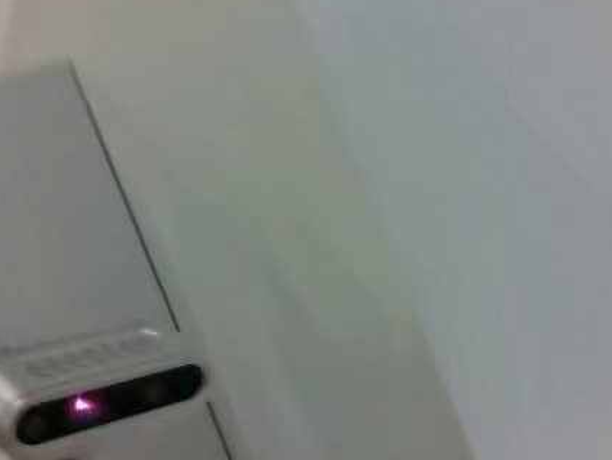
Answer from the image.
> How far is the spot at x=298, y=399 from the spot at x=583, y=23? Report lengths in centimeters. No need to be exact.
~79 centimeters
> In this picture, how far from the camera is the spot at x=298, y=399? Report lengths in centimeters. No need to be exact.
120 centimeters from the camera.
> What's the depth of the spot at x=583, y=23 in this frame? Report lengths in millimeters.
That's 504 millimeters.
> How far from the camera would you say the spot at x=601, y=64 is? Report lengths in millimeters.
Estimated at 502 millimeters.
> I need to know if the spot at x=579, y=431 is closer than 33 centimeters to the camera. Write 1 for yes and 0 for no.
0
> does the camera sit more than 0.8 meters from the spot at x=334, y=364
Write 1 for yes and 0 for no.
1
